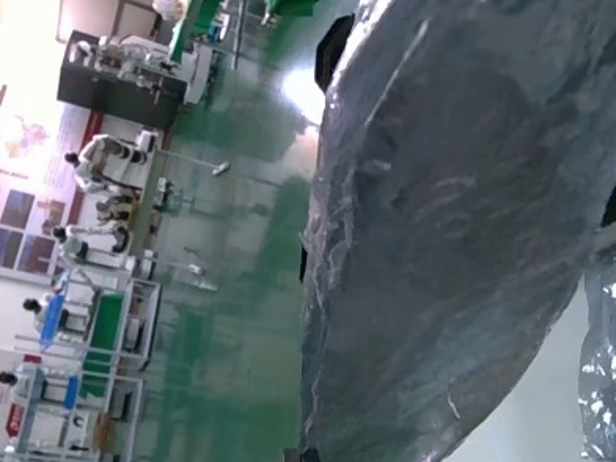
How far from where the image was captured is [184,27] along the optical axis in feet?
18.406

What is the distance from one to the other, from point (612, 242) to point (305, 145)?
321.8cm

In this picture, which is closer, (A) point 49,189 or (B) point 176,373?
(B) point 176,373

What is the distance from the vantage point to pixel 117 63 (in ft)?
22.392

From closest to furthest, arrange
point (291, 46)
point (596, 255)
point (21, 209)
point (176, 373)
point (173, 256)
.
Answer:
point (596, 255), point (291, 46), point (176, 373), point (173, 256), point (21, 209)

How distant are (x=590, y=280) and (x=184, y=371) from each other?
4.843 meters

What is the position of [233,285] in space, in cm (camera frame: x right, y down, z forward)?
(-53.0, 38.5, 434.1)

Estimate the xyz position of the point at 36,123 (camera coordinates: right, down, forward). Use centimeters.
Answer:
(-366.4, -145.2, 817.2)

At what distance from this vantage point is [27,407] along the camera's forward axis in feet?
19.785

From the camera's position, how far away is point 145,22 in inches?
342.52

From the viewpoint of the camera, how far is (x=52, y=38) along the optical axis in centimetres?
859.9

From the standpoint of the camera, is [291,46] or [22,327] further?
[22,327]

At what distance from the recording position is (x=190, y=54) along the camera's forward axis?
258.42 inches

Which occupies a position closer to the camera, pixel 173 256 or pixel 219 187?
pixel 219 187

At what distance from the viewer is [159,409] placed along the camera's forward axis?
5.557 m

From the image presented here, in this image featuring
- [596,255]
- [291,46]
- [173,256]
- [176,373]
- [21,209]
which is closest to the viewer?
[596,255]

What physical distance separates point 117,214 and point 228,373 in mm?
1788

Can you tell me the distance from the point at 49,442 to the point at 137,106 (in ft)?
14.046

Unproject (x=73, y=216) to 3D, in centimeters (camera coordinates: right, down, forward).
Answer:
(-311.2, -19.5, 802.4)

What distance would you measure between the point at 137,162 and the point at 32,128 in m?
4.215

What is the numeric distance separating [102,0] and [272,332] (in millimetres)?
6694

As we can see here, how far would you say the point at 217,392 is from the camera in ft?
13.366

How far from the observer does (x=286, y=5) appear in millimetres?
1946
